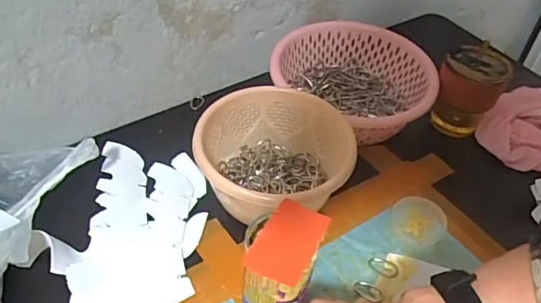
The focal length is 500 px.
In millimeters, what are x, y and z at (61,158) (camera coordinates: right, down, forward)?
(-231, 7, 552)

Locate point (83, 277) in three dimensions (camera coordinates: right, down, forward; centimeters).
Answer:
(-19.4, 13.0, 51.8)

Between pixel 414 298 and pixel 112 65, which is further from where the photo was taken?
pixel 112 65

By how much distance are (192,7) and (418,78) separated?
0.329 metres

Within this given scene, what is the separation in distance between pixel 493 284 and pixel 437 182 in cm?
33.0

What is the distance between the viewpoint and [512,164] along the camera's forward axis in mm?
677

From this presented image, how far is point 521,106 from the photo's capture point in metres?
0.711

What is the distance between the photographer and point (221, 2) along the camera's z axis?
0.653 metres

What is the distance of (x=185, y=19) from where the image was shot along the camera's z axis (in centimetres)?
64.0

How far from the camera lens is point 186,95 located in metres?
0.715

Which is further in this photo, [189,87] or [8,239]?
[189,87]

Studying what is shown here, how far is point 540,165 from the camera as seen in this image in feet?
2.197

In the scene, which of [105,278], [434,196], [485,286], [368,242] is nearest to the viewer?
[485,286]

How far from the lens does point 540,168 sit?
668 millimetres

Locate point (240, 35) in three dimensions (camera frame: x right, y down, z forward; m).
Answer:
(-0.043, -0.166, 0.710)

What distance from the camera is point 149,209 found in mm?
580

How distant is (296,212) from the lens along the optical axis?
454 millimetres

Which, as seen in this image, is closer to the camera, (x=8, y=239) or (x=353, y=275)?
(x=8, y=239)

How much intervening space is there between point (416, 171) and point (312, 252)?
0.939ft

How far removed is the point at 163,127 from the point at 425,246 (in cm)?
37.5

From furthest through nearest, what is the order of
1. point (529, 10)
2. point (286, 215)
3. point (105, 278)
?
point (529, 10)
point (105, 278)
point (286, 215)

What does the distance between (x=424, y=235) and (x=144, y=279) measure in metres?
0.321

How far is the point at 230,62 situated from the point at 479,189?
0.385m
